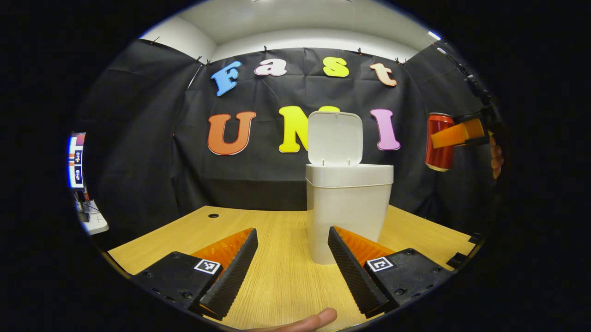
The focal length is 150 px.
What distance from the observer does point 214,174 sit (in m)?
0.709

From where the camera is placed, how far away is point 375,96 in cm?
74.5

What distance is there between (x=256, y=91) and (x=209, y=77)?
1.427 ft

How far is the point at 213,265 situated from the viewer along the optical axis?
6.3 cm

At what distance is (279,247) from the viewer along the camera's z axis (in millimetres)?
362

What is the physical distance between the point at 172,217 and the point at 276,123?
914 millimetres

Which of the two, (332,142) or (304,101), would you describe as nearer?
(332,142)

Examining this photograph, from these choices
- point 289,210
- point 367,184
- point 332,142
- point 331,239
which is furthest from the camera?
point 289,210

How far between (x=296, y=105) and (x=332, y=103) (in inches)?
8.16

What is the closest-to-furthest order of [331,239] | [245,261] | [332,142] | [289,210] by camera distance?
[245,261], [331,239], [332,142], [289,210]

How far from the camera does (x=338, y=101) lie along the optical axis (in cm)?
75.5

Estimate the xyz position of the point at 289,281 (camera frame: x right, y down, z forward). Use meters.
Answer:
(-0.007, 0.254, 0.216)

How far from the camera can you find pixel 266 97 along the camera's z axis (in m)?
0.748

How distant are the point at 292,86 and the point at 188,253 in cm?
99.0

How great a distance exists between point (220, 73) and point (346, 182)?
3.651ft

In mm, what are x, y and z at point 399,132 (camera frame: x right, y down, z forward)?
(643, -264, 701)

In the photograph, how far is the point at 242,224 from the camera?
0.516 metres

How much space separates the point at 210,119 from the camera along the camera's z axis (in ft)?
2.367

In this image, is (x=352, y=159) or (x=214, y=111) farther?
(x=214, y=111)

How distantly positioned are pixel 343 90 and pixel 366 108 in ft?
0.638

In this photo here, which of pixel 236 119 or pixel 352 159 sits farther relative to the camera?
pixel 236 119

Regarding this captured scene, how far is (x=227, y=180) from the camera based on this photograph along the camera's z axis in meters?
0.709

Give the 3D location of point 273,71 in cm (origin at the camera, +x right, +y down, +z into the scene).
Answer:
(-13.1, -73.2, 74.9)
